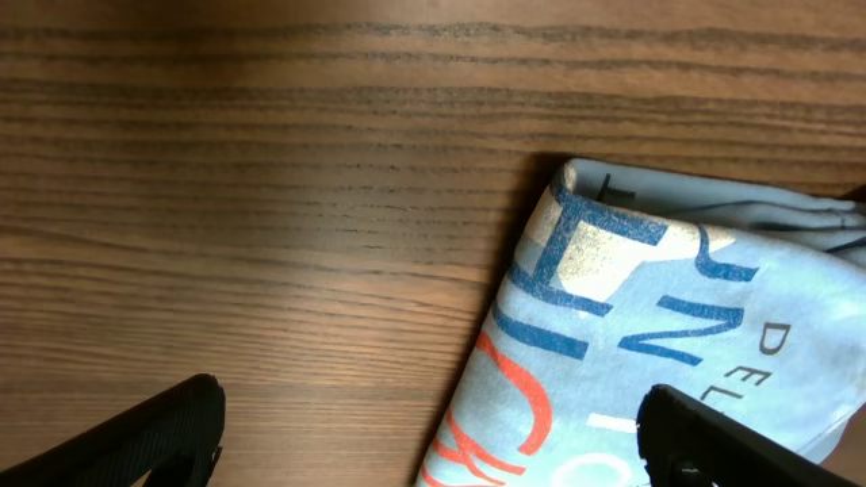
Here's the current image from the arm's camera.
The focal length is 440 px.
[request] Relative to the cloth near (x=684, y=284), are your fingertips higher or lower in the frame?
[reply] lower
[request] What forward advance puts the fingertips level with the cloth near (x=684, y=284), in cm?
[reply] 5.0
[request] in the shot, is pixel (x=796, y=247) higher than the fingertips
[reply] yes
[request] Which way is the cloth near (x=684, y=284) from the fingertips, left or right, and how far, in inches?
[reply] 3.2 right
